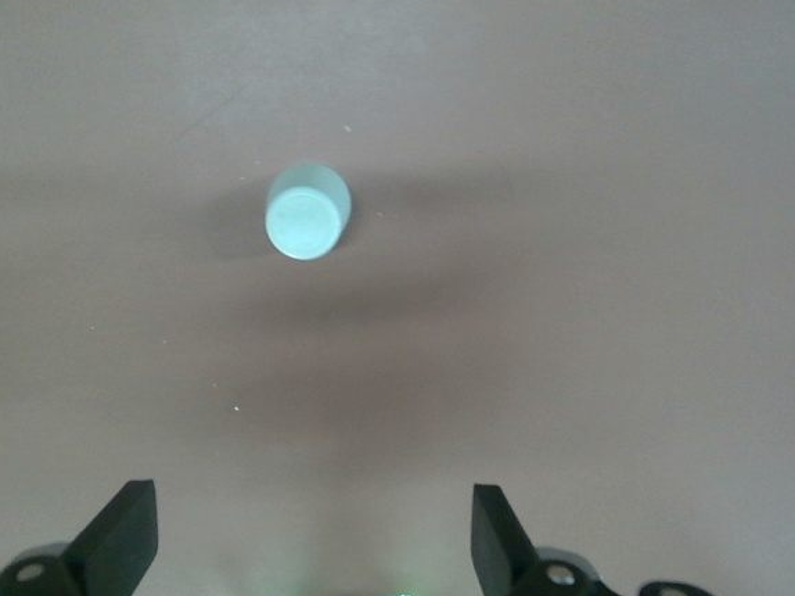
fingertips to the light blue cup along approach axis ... 24.7 cm
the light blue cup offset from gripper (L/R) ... left by 2.0 cm
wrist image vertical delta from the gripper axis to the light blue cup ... up by 10.8 cm
